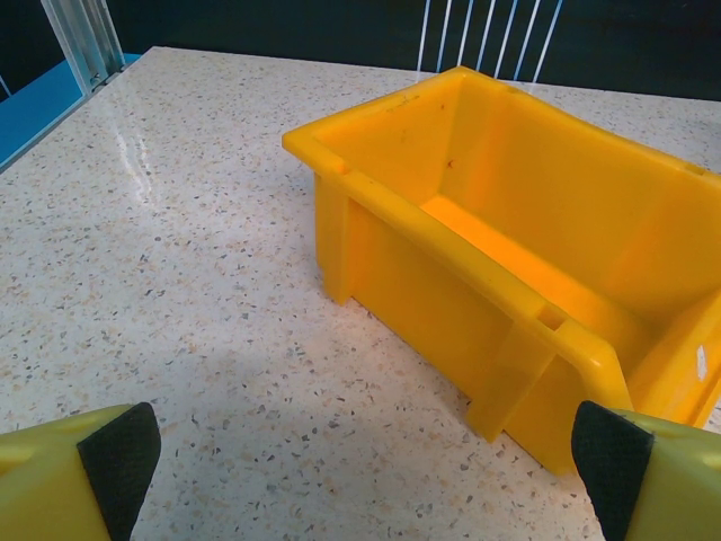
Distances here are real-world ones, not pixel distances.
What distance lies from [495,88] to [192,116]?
0.769 feet

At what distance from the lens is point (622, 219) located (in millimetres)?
201

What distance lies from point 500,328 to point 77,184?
0.271m

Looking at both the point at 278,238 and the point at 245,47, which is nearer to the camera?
the point at 278,238

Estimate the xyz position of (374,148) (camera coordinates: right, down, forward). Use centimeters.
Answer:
(0.7, -5.8, 21.0)

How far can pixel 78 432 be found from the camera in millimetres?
75

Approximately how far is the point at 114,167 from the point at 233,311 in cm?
15.5

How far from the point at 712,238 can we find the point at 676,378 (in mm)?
66

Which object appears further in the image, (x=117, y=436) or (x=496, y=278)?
(x=496, y=278)

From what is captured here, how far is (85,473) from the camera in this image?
0.227 ft

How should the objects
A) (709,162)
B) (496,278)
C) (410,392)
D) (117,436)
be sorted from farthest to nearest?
(709,162) → (410,392) → (496,278) → (117,436)

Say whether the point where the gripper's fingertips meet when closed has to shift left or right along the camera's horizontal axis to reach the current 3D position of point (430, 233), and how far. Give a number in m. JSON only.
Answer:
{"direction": "right", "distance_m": 0.021}

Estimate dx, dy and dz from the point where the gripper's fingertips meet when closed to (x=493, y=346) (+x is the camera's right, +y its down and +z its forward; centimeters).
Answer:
(4.5, -0.8, 5.8)

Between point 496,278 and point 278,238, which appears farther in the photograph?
point 278,238

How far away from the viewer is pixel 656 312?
20.8cm

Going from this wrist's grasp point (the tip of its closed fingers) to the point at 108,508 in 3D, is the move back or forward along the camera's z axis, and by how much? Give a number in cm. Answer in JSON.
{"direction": "back", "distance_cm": 1.7}

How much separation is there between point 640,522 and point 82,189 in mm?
311

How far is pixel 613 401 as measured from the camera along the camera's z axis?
114 mm

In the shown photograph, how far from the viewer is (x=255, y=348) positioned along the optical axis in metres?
0.199

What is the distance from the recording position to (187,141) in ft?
1.034

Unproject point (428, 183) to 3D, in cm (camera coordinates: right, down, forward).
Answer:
(4.1, -5.2, 26.1)

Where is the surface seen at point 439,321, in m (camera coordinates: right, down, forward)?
(0.031, 0.020, 0.170)

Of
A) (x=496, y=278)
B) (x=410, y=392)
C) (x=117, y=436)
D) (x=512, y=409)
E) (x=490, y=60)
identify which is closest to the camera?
(x=117, y=436)

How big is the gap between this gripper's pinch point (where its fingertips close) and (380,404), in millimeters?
93

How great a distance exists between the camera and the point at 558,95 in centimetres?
39.6

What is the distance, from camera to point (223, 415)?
177mm

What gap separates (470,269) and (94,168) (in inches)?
10.57
